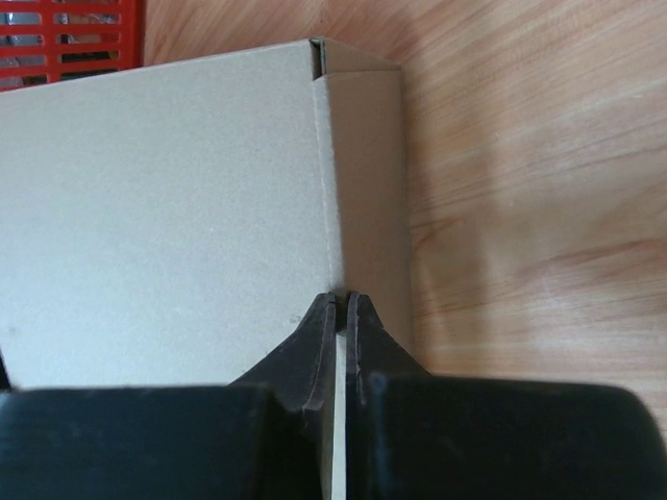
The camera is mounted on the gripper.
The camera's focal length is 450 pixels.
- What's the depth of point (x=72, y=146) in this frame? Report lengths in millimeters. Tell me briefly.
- It's roughly 175 millimetres from the lens.
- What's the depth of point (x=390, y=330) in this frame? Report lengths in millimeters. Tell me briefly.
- It's roughly 176 millimetres from the lens.
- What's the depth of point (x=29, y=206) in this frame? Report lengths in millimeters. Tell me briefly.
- It's roughly 194 millimetres from the lens.
